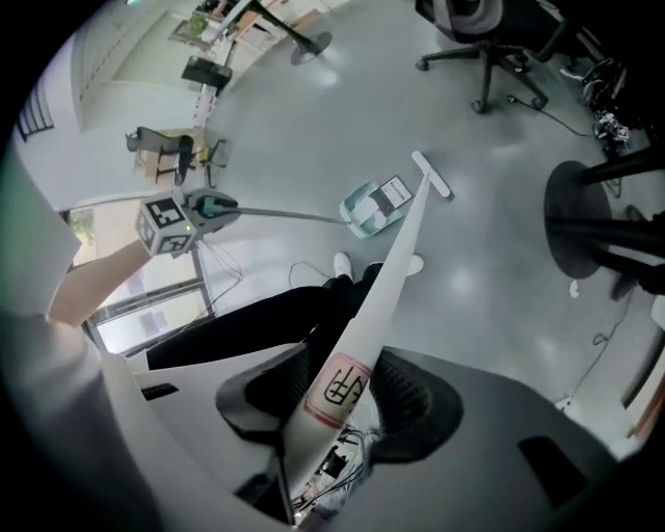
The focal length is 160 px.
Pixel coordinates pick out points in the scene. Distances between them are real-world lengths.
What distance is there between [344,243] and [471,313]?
30.57 inches

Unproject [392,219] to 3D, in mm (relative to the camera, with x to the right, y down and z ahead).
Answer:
(284, -237, 742)

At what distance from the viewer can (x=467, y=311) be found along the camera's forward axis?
2.056 feet

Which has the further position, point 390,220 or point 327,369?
point 390,220

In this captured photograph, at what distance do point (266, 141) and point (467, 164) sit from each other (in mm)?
1461

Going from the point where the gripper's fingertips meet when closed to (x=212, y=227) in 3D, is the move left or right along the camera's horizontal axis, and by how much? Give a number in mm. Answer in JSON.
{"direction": "left", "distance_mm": 242}

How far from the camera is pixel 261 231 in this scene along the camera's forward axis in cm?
131.2

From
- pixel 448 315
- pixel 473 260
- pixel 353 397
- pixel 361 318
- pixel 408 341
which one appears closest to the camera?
pixel 353 397

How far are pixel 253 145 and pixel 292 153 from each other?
62.6 centimetres

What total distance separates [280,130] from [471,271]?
1.600 meters

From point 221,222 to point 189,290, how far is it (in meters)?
2.735

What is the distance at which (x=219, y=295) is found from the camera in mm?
2015

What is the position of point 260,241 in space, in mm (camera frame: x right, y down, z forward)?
(-690, -234, 1348)

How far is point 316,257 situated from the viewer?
3.410 feet

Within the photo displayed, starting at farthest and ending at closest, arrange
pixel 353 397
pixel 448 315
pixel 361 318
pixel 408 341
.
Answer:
pixel 408 341 → pixel 448 315 → pixel 361 318 → pixel 353 397

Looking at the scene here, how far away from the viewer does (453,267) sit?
63.4 cm

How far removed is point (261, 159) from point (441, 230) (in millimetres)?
1473

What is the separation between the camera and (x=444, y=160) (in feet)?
1.803

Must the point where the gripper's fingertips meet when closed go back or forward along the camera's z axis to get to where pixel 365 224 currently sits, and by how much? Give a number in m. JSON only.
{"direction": "forward", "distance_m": 0.717}

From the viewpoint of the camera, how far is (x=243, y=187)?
1354mm

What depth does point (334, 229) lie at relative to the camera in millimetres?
928

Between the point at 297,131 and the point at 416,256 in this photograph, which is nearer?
the point at 416,256

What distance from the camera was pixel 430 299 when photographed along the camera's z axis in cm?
71.6

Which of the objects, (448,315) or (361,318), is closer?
(361,318)

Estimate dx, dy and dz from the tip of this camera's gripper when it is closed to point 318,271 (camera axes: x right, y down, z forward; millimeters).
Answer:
(-108, -21, 949)

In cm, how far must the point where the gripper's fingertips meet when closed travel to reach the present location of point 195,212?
34.1

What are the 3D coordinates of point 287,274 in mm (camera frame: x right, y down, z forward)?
(-388, 63, 1230)
